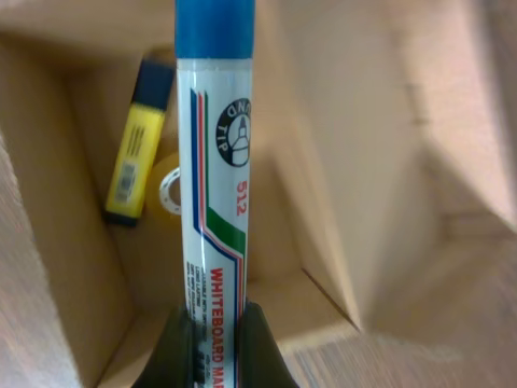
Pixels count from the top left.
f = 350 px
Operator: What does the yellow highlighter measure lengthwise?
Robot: I'd say 12 cm.
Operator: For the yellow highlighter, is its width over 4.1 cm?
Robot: No
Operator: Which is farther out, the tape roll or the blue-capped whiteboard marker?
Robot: I'd go with the tape roll.
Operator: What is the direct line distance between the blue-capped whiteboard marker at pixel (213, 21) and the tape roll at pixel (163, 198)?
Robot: Just about 19 cm.
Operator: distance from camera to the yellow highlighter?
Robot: Close to 24 cm.
